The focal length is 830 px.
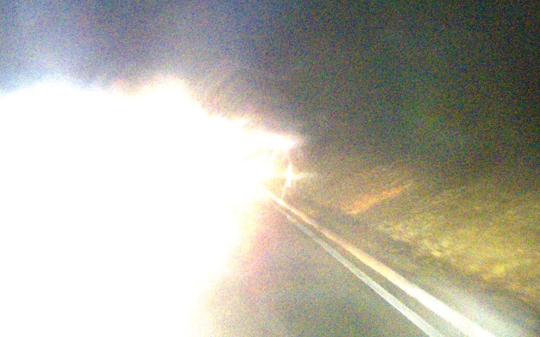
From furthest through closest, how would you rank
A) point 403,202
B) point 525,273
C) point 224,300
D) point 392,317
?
point 403,202
point 525,273
point 224,300
point 392,317

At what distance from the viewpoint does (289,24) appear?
159ft

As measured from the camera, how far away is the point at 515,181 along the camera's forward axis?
14.5 meters

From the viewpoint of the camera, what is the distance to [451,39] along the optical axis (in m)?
23.2

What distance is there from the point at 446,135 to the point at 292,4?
2707cm

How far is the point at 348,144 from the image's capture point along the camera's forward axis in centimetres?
4245

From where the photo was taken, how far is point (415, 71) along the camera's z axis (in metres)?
29.9

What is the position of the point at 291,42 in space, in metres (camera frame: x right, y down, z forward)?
(1.23, -6.89, 47.55)

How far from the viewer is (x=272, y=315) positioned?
7.76m

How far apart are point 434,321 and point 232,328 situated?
1940 mm

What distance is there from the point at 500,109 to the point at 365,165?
40.6 feet

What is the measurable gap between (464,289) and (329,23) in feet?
94.1

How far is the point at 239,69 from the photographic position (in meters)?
56.4

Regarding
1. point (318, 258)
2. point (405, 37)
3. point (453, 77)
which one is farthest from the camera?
point (405, 37)

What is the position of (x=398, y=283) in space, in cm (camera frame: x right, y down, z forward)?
(158, 134, 1026)

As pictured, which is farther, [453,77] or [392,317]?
[453,77]

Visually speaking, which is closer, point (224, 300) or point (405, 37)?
point (224, 300)

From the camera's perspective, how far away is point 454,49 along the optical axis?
25109mm

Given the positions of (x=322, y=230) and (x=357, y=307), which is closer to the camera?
(x=357, y=307)

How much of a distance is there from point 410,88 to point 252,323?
915 inches

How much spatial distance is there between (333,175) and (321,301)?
24.2m

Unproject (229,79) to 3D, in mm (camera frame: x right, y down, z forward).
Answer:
(-2747, -5760, 56385)

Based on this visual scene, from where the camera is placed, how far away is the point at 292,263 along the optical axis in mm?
11756
